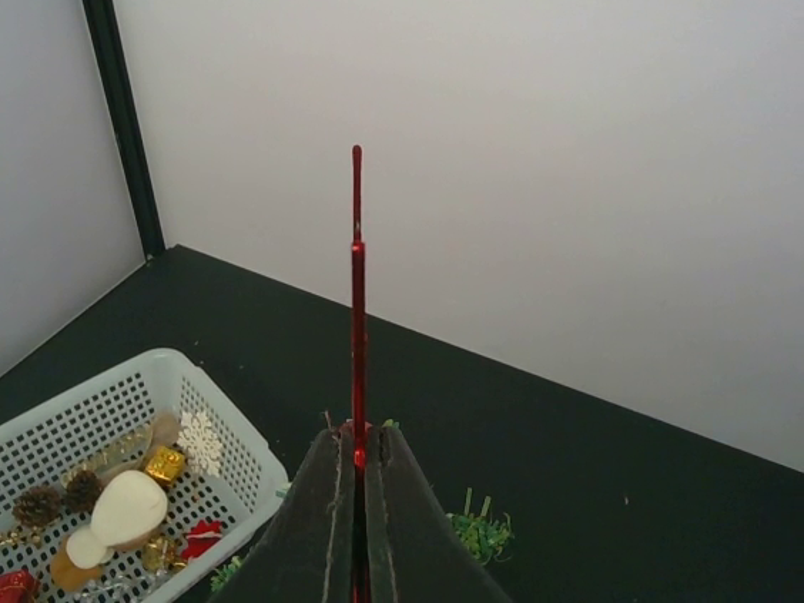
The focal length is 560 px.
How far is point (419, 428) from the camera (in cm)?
71.9
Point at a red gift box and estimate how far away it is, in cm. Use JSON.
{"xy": [10, 582], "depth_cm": 52.7}
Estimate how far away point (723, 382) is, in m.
0.654
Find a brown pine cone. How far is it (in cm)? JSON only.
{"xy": [39, 506], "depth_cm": 59.9}
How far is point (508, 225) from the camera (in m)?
0.677
